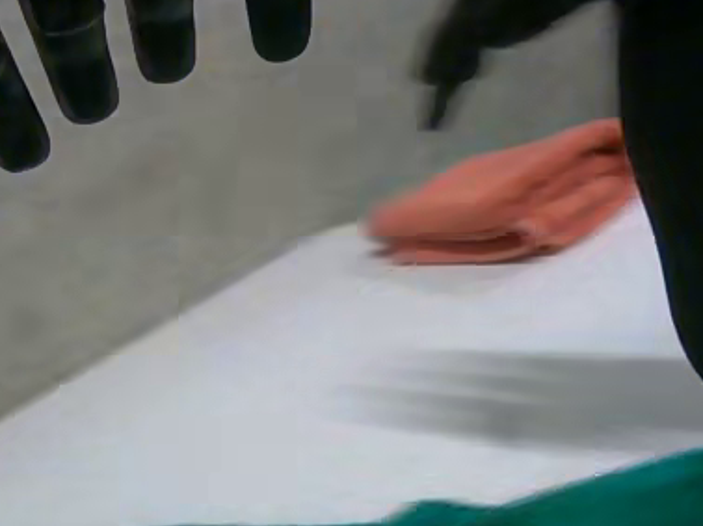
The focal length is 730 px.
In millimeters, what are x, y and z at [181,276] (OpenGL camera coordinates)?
(-198, -15, -837)

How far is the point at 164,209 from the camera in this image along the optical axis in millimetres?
824

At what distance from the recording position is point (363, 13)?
1.075 metres

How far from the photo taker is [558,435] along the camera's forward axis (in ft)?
1.202

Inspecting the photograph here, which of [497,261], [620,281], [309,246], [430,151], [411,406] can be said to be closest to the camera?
[411,406]

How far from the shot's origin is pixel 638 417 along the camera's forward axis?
36.2cm

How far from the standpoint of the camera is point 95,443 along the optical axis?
0.533 m

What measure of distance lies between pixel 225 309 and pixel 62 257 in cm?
17.8

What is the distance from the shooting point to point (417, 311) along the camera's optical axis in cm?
58.9

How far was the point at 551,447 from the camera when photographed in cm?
36.0

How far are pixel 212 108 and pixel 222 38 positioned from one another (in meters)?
0.088

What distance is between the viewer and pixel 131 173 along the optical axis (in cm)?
79.5

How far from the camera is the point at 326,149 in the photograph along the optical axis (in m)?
1.014

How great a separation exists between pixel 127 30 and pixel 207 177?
0.181 metres

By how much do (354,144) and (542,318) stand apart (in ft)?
1.979

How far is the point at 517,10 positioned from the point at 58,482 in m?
0.416

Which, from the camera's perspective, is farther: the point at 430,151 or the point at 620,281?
the point at 430,151

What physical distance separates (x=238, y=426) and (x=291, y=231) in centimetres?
50.2

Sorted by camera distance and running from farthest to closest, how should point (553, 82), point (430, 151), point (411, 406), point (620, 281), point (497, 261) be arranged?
point (553, 82) > point (430, 151) > point (497, 261) > point (620, 281) > point (411, 406)

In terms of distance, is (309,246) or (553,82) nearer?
(309,246)

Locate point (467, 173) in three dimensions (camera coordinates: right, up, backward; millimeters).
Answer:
(112, 86, -737)

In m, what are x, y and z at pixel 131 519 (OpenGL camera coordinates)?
(-0.129, -0.150, -0.407)
